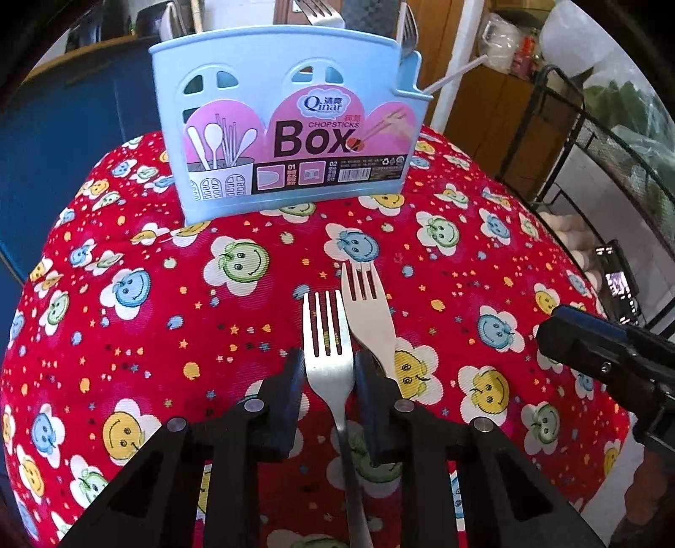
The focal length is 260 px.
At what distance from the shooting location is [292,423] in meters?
0.080

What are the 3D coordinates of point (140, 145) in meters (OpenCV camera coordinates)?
(-0.273, -0.204, 0.253)

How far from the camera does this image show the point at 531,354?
13.2cm

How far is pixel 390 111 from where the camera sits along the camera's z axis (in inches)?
5.69

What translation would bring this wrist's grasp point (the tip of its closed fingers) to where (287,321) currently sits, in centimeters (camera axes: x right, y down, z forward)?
(-2.3, -1.8, 0.2)

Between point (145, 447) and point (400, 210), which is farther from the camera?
point (400, 210)

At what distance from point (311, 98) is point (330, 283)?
11.0 centimetres

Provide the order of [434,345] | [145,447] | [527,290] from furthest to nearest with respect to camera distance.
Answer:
[527,290] → [434,345] → [145,447]

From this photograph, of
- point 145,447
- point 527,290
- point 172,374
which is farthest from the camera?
point 527,290

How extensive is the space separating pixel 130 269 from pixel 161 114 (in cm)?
9.8

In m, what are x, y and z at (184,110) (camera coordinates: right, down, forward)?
(-0.082, -0.100, 0.102)

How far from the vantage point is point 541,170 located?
51.6 centimetres

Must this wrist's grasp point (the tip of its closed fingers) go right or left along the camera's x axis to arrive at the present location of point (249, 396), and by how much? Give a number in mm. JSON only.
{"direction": "left", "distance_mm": 38}

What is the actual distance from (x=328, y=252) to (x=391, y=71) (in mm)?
127

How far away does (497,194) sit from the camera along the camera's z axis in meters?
0.271

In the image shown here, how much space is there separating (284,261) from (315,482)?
0.379 feet

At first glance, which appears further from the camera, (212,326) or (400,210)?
(400,210)

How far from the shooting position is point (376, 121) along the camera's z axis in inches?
5.81

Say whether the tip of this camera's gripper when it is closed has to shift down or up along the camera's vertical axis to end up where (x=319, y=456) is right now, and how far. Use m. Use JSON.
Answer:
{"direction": "down", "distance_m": 0.037}

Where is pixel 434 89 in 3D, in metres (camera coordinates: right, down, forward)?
(0.077, -0.151, 0.143)

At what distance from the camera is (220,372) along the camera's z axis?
0.372ft

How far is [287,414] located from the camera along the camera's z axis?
79 mm

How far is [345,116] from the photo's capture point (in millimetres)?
135

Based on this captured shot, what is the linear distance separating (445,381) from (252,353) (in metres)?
0.099

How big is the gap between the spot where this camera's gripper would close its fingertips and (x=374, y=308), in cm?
3.6

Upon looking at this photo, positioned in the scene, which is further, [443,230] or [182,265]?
[443,230]

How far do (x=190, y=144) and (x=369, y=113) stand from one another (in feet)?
0.373
